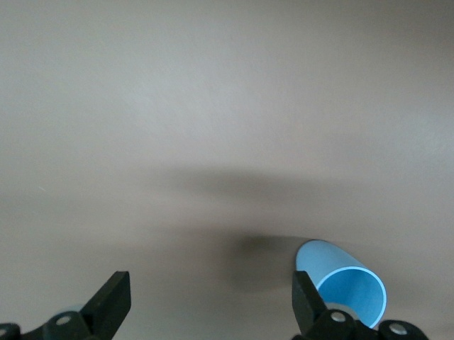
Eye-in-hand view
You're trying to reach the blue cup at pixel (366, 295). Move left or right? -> right
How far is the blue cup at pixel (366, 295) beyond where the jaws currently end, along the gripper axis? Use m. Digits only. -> 0.120
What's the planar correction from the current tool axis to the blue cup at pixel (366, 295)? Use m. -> right by 0.156, then down by 0.080
